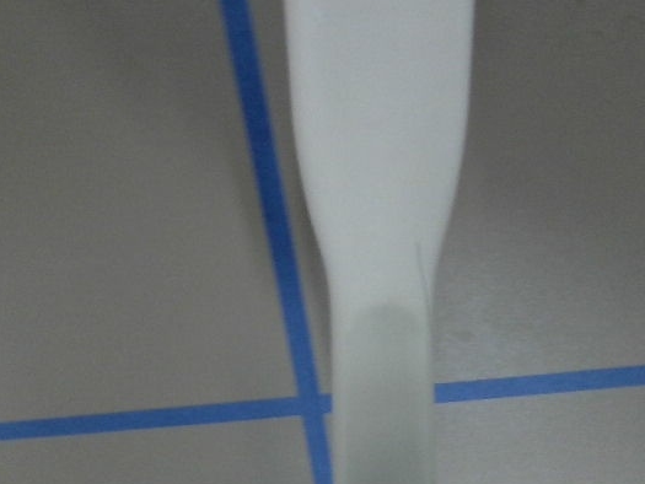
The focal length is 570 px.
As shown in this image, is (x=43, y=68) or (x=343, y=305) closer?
(x=343, y=305)

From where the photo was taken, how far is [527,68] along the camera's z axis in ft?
0.669

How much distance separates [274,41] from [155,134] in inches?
2.28

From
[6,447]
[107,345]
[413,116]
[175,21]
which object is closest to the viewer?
[413,116]

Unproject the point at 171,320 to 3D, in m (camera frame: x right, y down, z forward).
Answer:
(-0.066, 0.034, 0.248)

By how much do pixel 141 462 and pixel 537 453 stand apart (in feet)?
0.625

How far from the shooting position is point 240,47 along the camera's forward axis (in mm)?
207

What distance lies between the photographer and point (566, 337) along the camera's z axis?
0.787 ft

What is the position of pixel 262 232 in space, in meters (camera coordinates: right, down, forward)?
(-0.025, -0.004, 0.233)

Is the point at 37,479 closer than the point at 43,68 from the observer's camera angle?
No

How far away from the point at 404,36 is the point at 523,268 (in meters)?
0.148

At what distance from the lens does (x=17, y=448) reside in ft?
0.929

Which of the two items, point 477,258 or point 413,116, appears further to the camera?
point 477,258

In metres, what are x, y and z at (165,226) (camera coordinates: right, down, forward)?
(-0.064, -0.006, 0.233)

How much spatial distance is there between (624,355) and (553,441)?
5.4 cm

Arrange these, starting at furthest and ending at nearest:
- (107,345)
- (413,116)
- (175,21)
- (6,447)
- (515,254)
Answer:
(6,447)
(107,345)
(515,254)
(175,21)
(413,116)

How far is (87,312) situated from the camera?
0.818ft

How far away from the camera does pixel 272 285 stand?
241mm

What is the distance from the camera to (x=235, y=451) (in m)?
0.275

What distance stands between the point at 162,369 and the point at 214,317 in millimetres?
37

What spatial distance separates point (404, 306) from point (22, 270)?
0.195 metres

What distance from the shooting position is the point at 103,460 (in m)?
0.282

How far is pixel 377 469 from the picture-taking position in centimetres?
11.4
